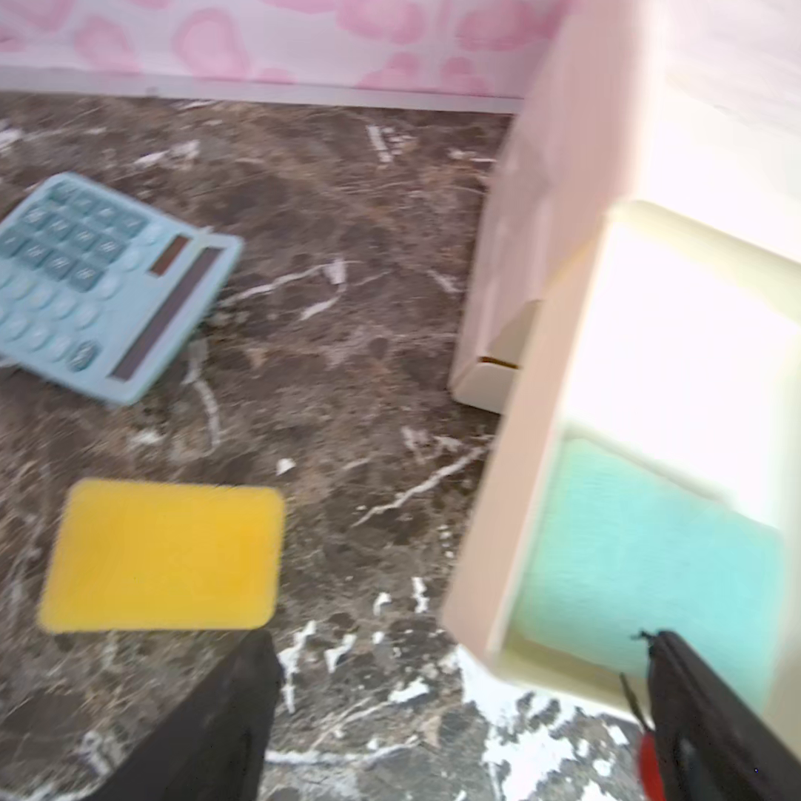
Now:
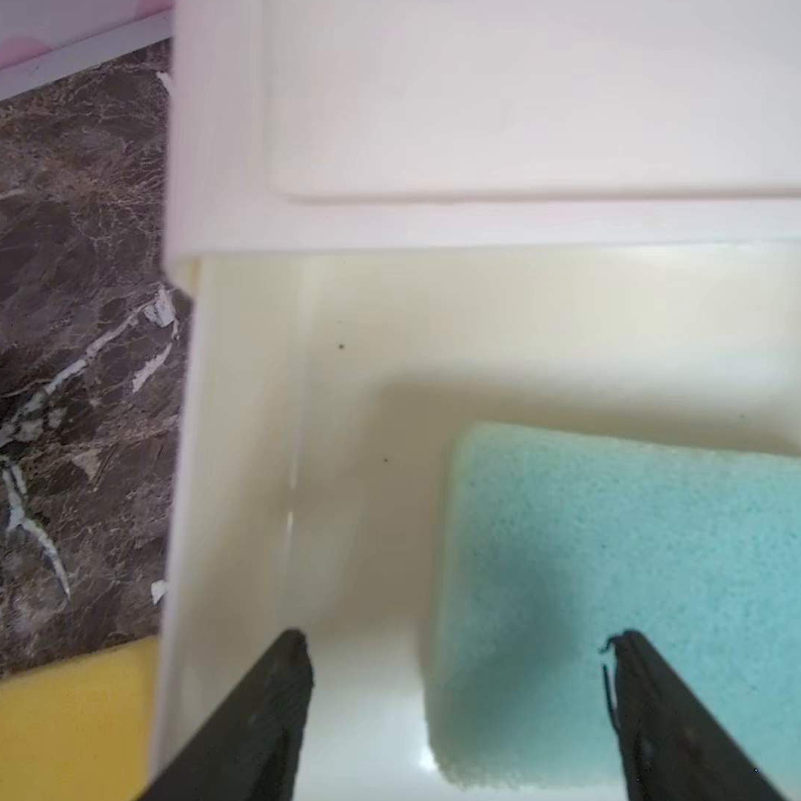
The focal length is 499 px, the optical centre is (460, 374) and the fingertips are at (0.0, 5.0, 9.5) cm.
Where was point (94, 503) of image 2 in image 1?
[253, 386]
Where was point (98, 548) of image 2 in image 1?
[247, 419]
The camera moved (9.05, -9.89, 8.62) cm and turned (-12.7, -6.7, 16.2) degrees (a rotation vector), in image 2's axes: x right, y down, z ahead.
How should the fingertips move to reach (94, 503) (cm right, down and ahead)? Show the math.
Same point in image 1: (253, 386)
Lens distortion: small
Corrected for the turn = (253, 386) rotated by (12.7, 6.7, -16.2) degrees = (313, 325)
Disparity in x = 313 - 94 = 219 px
Pixels from centre = 313 - 460 = -147 px
Depth = (focal length × move right - pixels from centre × move ahead) / disparity = (499 × 9.05 - (-147) × 8.62) / 219 = (4515.95 - (-1267.14)) / 219 = 5783.09 / 219 = 26.4 cm
Right of the camera ≈ -19.4 cm
Down from the camera ≈ 6.3 cm
From the fingertips = (right, down, depth) - fingertips = (-19.4, 6.3, 26.4) - (0.0, 5.0, 9.5) = (-19.4, 1.3, 16.9) cm
Would closing now pinch that exact spot? no
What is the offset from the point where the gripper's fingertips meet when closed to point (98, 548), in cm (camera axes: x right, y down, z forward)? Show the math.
Same point in image 1: (247, 419)
Lens distortion: small
Corrected for the turn = (247, 419) rotated by (12.7, 6.7, -16.2) degrees = (318, 357)
Disparity in x = 318 - 98 = 220 px
Pixels from centre = 318 - 460 = -142 px
Depth = (focal length × move right - pixels from centre × move ahead) / disparity = (499 × 9.05 - (-142) × 8.62) / 220 = (4515.95 - (-1224.04)) / 220 = 5739.99 / 220 = 26.1 cm
Right of the camera ≈ -19.0 cm
Down from the camera ≈ 8.5 cm
From the fingertips = (right, down, depth) - fingertips = (-19.0, 8.5, 26.1) - (0.0, 5.0, 9.5) = (-19.0, 3.5, 16.6) cm
Would closing now pinch that exact spot? no
